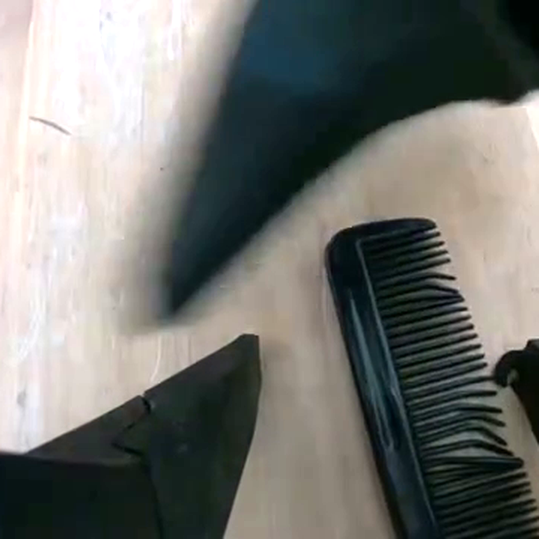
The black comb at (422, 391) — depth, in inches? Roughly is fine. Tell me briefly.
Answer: 4 inches or so.
